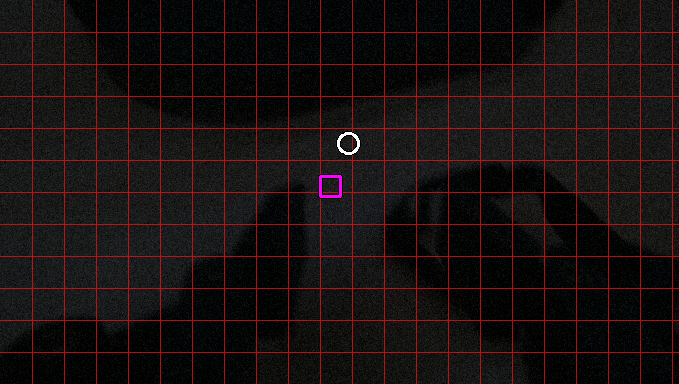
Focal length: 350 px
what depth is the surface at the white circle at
0.170 m
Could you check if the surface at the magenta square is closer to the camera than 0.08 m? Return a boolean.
false
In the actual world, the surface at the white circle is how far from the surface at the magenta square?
0.027 m
